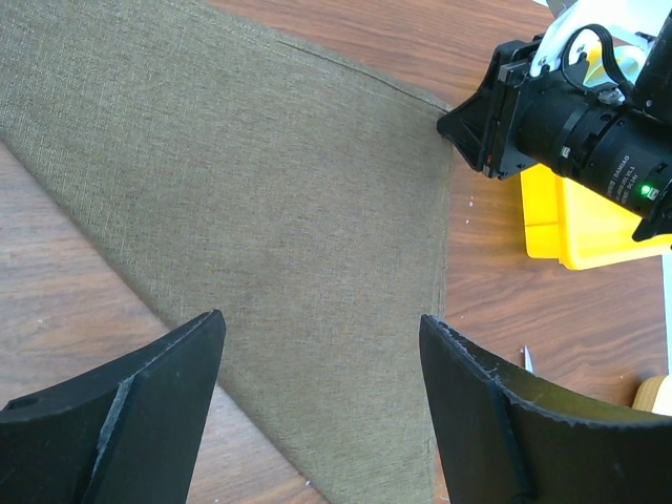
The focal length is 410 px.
how much do we shift the wrist sideways to center the fingers on the cloth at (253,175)
My estimate is 0.057 meters left.
What forward distance along the tool axis separates the fingertips from the cloth?
Around 0.165 meters forward.
